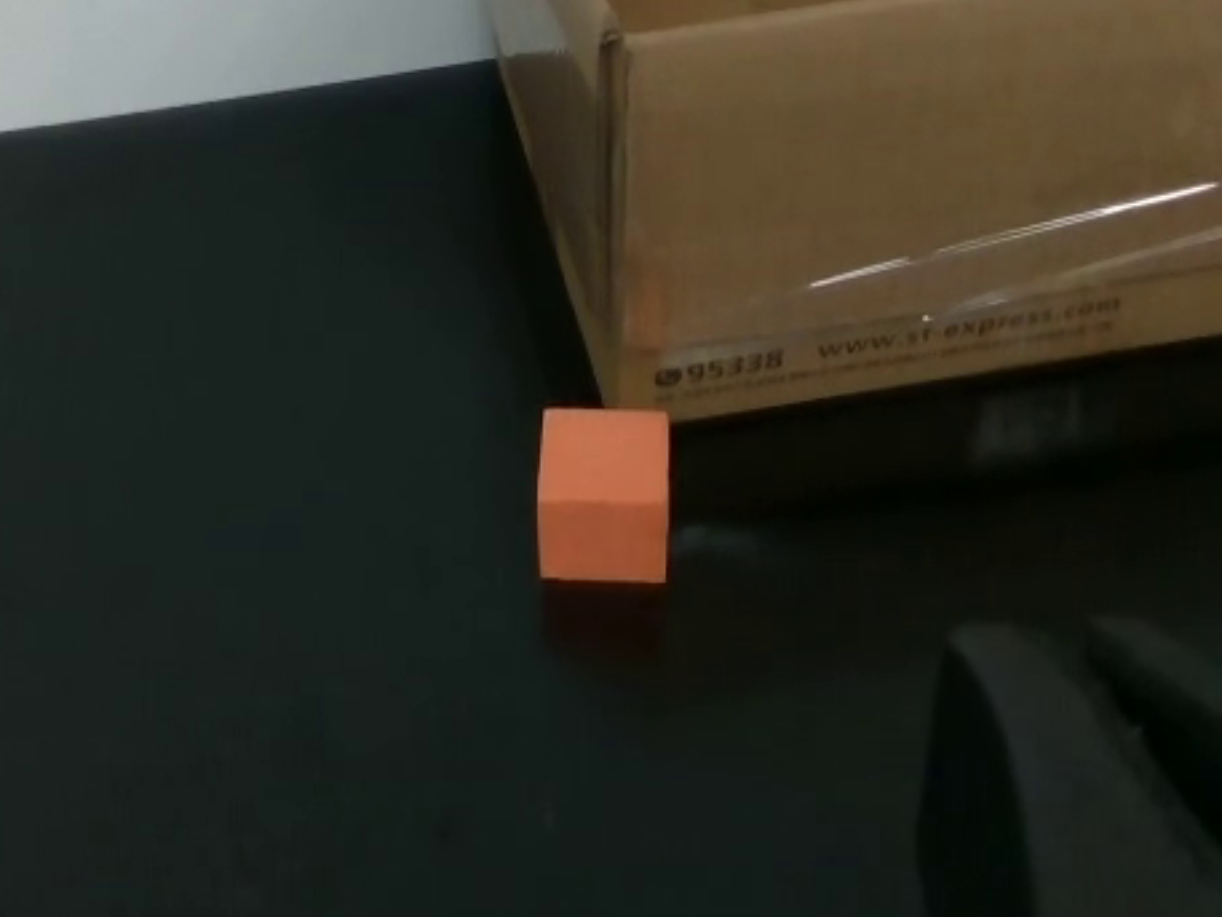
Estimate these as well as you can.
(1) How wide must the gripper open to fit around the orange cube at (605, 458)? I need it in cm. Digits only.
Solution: 3.6
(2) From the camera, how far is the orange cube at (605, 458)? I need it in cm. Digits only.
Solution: 46.3
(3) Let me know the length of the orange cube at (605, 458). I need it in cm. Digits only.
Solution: 5.0
